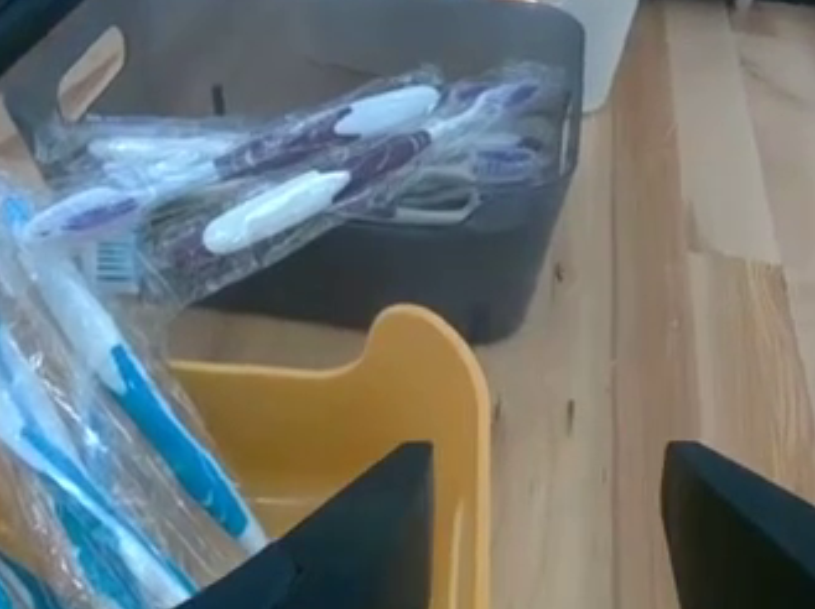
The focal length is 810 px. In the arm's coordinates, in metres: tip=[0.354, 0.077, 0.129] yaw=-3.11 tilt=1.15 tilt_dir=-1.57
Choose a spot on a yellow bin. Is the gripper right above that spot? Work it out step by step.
Yellow bin: at (434, 380)
Going straight down, the gripper lands: below the picture
Error right in the picture ≈ -0.020 m
Error up in the picture ≈ 0.081 m
Picture right, in the arm's axes = (cos(yaw), sin(yaw)) = (cos(-3.11), sin(-3.11)) = (-1.000, -0.032)
Picture up, in the arm's axes = (-sin(yaw), cos(yaw)) = (0.032, -1.000)
Move = error right × picture right + error up × picture up = -0.020 × (-1.000, -0.032) + 0.081 × (0.032, -1.000) = (0.023, -0.080) m
New position = tip + move = (0.354, 0.077) + (0.023, -0.080) = (0.377, -0.003) m
Length of the move = √(0.023² + (-0.080)²) = 0.083 m
Lined up (within 0.02 m)? 0.083 ≥ 0.02, so no
